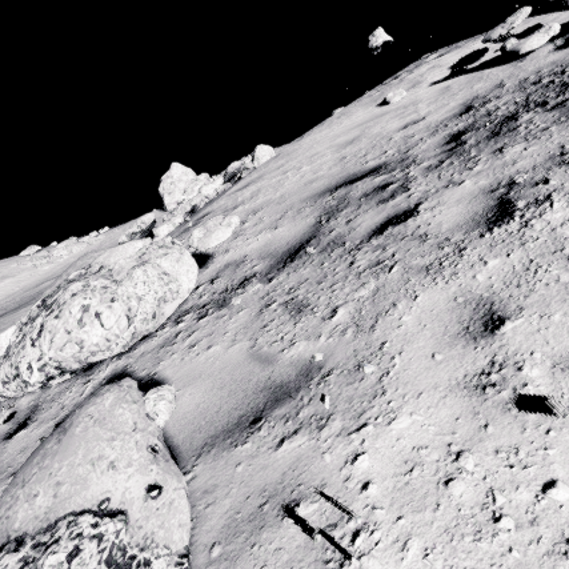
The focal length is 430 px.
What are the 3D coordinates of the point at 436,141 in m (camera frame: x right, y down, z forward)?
(2.11, -1.95, 5.87)

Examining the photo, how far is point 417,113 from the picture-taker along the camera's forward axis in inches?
315

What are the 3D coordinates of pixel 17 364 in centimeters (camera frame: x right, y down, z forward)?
(-211, 64, 348)

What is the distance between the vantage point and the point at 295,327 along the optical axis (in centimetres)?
314

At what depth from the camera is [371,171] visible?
589 centimetres

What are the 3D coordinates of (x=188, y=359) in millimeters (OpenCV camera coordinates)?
(-792, 629, 3579)

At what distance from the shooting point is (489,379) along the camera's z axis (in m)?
1.84

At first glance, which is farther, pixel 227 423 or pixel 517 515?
pixel 227 423

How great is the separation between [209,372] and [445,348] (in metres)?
1.76

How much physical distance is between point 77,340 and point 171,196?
1265 inches

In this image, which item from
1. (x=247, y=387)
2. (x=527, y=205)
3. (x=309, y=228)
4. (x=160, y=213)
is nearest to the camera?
(x=247, y=387)

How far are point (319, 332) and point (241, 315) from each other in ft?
3.74

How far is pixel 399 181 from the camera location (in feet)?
16.8

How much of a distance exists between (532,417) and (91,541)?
180 centimetres

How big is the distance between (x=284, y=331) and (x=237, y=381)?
540 millimetres

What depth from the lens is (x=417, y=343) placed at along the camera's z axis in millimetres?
2275

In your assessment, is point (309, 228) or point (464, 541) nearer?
point (464, 541)

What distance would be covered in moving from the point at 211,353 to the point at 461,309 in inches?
77.8

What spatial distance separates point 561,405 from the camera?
1626 mm

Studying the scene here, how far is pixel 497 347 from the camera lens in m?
1.97

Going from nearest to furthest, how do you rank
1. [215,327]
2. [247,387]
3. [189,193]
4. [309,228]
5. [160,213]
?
[247,387] → [215,327] → [309,228] → [189,193] → [160,213]

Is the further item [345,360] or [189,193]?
[189,193]

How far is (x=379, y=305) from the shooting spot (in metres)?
2.82
